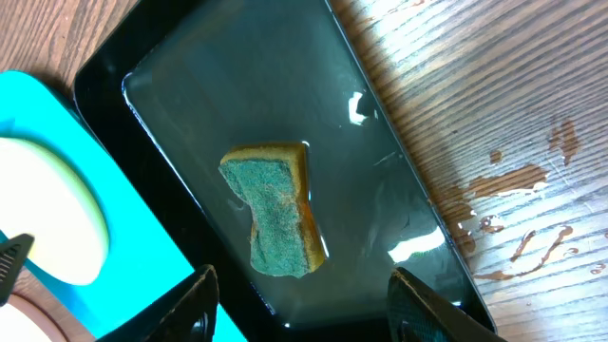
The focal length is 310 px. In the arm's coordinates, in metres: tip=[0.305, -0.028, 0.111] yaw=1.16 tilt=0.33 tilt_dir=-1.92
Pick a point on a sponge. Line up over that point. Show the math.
Sponge: pixel (262, 169)
Where the gripper would land: (362, 149)
Error right in the picture: about -0.058 m
Error up in the picture: about -0.012 m
Picture right, in the arm's axes = (cos(yaw), sin(yaw)) = (cos(1.16), sin(1.16)) = (0.399, 0.917)
Picture up, in the arm's axes = (-sin(yaw), cos(yaw)) = (-0.917, 0.399)
Move = error right * picture right + error up * picture up = -0.058 * (0.399, 0.917) + (-0.012) * (-0.917, 0.399) = (-0.012, -0.058) m
Goal = tip + move = (0.305, -0.028) + (-0.012, -0.058) = (0.293, -0.086) m
Distance to move = sqrt((-0.012)^2 + (-0.058)^2) = 0.059 m
Lined up before moving (within 0.02 m)? 0.059 >= 0.02, so no
